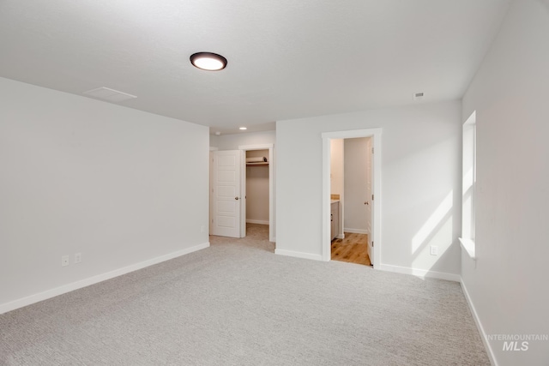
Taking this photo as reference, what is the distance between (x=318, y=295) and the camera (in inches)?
123

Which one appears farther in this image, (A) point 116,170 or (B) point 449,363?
(A) point 116,170

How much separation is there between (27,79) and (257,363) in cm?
362

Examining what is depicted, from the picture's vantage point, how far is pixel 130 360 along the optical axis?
1.99 meters

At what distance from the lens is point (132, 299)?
9.88 feet

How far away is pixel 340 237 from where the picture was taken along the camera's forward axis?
616 cm

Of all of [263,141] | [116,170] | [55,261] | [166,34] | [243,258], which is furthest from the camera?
[263,141]

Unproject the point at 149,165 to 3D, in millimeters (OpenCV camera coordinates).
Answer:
(-2040, -280, 4293)

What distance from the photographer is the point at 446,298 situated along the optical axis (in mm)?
3020

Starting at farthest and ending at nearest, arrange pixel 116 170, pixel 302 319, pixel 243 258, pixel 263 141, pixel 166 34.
1. pixel 263 141
2. pixel 243 258
3. pixel 116 170
4. pixel 302 319
5. pixel 166 34

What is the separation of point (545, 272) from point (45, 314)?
3.99 metres

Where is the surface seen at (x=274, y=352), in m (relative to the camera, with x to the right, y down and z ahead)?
(0.00, 1.36, 2.10)

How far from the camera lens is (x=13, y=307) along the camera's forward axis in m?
2.79

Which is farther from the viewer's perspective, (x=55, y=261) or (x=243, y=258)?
(x=243, y=258)

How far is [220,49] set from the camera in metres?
2.14

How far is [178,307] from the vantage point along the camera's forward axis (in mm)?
2818

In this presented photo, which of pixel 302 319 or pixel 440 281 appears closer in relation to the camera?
pixel 302 319

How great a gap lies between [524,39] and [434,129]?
2387 millimetres

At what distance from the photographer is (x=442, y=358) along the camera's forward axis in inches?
79.1

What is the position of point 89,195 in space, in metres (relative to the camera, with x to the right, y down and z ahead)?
(-2.47, 0.17, 3.50)

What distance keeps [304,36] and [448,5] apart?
91 cm

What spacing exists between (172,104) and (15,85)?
1633mm

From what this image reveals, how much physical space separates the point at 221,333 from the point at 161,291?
1.28 meters
